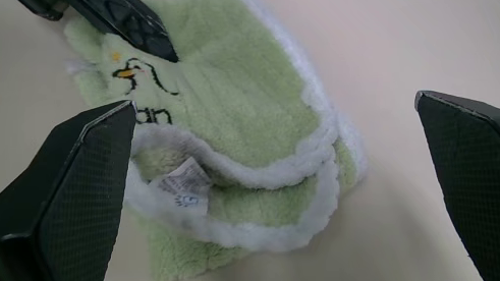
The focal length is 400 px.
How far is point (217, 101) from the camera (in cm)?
21.0
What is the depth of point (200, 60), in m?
0.240
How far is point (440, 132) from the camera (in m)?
0.092
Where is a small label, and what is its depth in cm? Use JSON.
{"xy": [184, 187], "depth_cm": 17.4}
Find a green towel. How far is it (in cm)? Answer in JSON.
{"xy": [243, 108], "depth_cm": 21.3}
